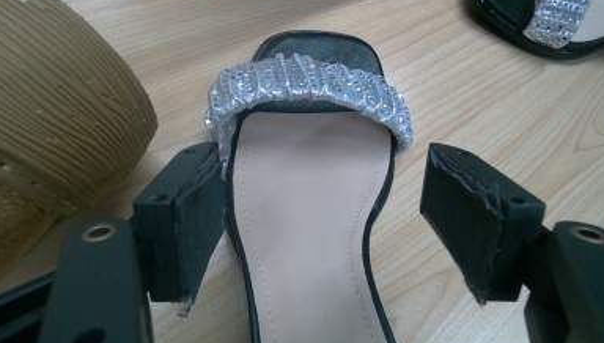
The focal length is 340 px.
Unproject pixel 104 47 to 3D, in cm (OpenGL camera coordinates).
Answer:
(-5.5, 3.4, -9.4)

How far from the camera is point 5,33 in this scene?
0.08 metres

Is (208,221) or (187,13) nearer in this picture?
(208,221)

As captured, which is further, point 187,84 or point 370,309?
point 187,84

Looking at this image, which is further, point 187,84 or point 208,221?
point 187,84

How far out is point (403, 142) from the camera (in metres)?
0.17

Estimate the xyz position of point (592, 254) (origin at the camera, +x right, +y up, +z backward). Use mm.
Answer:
(53, -15, -62)

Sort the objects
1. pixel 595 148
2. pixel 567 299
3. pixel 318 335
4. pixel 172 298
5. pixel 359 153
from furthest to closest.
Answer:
pixel 595 148 > pixel 359 153 > pixel 318 335 > pixel 172 298 > pixel 567 299

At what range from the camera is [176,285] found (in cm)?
7.8

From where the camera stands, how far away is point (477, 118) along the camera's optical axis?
8.60 inches

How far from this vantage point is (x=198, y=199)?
8.5 cm

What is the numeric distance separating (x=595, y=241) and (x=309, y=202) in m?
0.10

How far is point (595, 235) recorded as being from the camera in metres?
0.07

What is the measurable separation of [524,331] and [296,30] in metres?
0.21

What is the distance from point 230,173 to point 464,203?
0.10 meters

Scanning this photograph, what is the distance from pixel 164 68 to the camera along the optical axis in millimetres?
179

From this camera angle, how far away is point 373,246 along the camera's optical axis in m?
0.17

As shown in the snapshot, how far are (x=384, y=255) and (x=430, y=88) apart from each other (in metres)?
0.12

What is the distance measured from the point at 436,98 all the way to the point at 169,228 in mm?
192

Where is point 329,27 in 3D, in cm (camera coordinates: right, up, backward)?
(1.8, 9.2, -21.8)

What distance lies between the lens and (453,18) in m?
0.25

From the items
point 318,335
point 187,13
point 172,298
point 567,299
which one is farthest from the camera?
point 187,13

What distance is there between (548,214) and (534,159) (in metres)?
0.04
